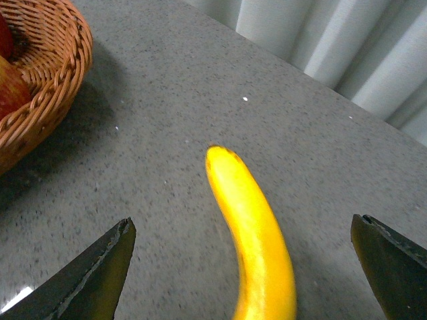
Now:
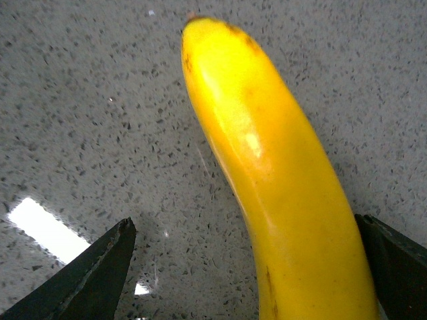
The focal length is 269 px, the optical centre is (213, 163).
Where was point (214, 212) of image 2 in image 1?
[215, 238]
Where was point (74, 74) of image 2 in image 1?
[148, 169]
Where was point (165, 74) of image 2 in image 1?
[192, 170]
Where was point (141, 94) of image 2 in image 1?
[180, 179]
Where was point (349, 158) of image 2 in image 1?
[289, 215]
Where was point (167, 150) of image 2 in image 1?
[192, 207]
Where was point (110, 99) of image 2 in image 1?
[165, 181]
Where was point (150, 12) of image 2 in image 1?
[186, 141]
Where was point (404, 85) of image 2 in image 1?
[321, 177]
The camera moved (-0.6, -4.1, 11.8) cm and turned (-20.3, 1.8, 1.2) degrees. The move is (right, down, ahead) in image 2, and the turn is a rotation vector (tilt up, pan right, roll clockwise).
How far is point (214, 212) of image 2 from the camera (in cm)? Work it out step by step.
In image 1: (215, 238)
Lens distortion: small
Without the rotation = (215, 238) rotated by (20.3, -1.8, -1.2) degrees = (207, 141)
Parallax in y = 141 − 212 = -71 px
Pixels from centre = 141 − 163 = -22 px
Depth = (focal length × move down − pixels from centre × move ahead) ÷ parallax = (269 × (-4.1) − (-22) × 11.8) ÷ (-71) = (-1102.9 − (-259.6)) ÷ (-71) = -843.3 ÷ (-71) = 11.9 cm
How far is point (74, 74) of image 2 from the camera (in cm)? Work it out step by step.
In image 1: (148, 169)
Lens distortion: small
Without the rotation = (148, 169) rotated by (20.3, -1.8, -1.2) degrees = (134, 71)
Parallax in x = 134 − 74 = 60 px
Pixels from centre = 134 − 213 = -79 px
Depth = (focal length × move right − pixels from centre × move ahead) ÷ parallax = (269 × (-0.6) − (-79) × 11.8) ÷ 60 = (-161.4 − (-932.2)) ÷ 60 = 770.8 ÷ 60 = 12.8 cm
